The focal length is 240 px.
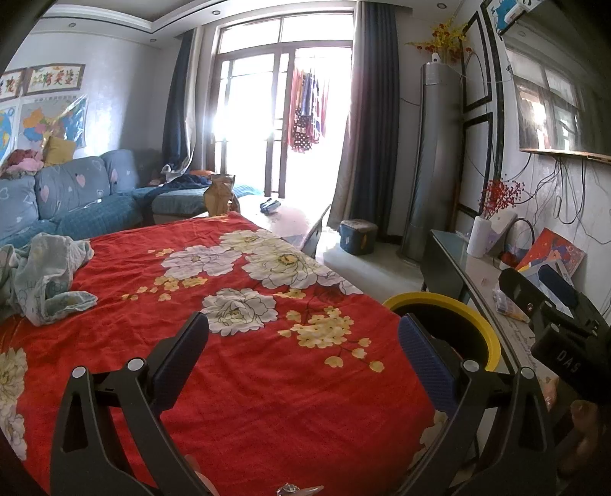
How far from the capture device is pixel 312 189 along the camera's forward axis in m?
2.85

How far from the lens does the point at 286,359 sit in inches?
9.35

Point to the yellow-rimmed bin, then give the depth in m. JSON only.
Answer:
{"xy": [479, 324], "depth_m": 0.381}

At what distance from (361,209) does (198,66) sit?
270.8cm

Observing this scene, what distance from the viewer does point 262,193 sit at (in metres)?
2.50

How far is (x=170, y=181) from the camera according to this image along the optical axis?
2.22 metres

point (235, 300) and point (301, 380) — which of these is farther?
point (235, 300)

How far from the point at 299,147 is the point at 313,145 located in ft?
0.59

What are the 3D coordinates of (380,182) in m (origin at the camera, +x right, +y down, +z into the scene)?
(0.707, -0.621, 2.021)

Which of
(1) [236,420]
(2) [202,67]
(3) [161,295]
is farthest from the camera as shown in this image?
(2) [202,67]

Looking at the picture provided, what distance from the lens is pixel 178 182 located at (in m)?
2.09

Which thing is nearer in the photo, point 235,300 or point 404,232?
point 235,300

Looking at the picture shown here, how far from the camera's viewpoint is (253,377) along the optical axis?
0.21 metres

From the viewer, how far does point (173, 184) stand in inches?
81.52

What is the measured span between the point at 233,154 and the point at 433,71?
7.789ft

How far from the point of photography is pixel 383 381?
0.683ft

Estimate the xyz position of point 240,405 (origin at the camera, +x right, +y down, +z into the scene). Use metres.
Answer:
(-0.059, 0.143, 0.176)

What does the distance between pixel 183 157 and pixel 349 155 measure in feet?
6.09

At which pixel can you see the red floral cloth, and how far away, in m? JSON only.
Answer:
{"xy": [236, 354], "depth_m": 0.238}
